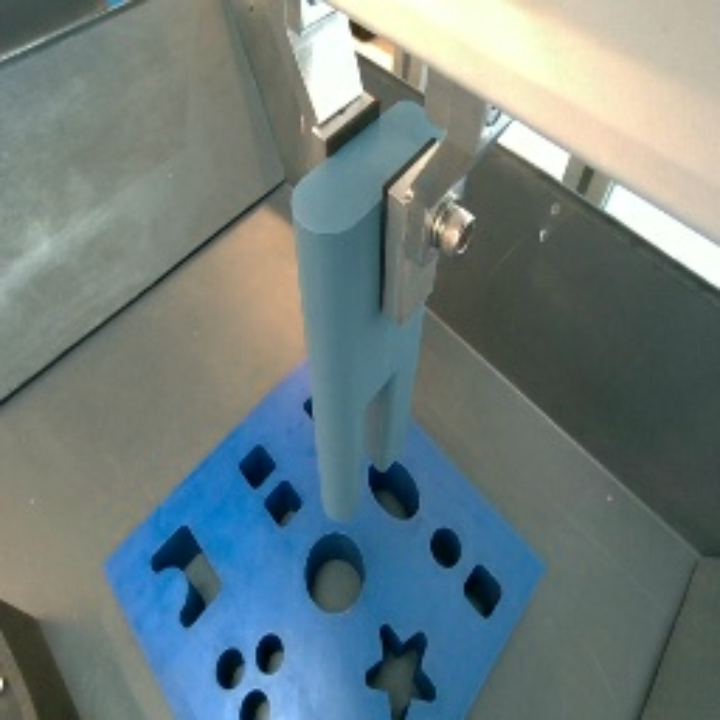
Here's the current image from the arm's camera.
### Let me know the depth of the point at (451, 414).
Close to 43.1 centimetres.

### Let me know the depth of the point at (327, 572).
Close to 35.9 centimetres.

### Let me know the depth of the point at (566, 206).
Close to 35.9 centimetres.

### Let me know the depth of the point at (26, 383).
Close to 44.1 centimetres.

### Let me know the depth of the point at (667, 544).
Close to 37.8 centimetres.

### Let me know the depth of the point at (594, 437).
Close to 40.6 centimetres.

